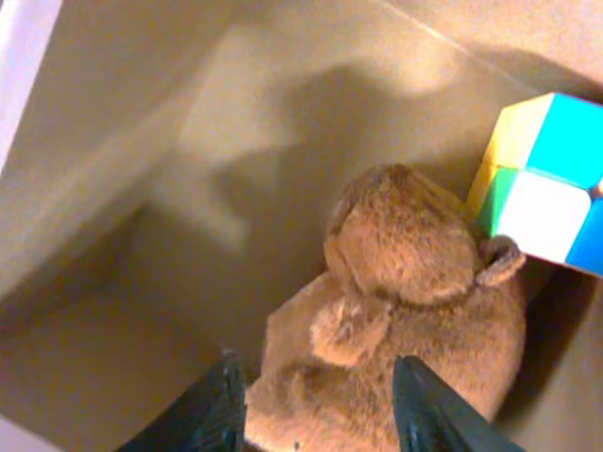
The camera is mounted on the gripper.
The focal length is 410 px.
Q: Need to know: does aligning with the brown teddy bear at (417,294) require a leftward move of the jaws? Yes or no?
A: No.
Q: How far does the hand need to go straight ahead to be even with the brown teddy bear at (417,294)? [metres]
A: 0.033 m.
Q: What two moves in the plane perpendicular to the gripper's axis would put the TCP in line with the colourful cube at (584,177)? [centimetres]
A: 8.2 cm right, then 3.2 cm up.
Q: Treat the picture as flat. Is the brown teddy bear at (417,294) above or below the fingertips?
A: Above.
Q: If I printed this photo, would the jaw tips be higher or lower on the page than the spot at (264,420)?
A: Higher.
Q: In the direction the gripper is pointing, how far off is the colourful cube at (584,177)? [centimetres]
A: 5.1 cm.
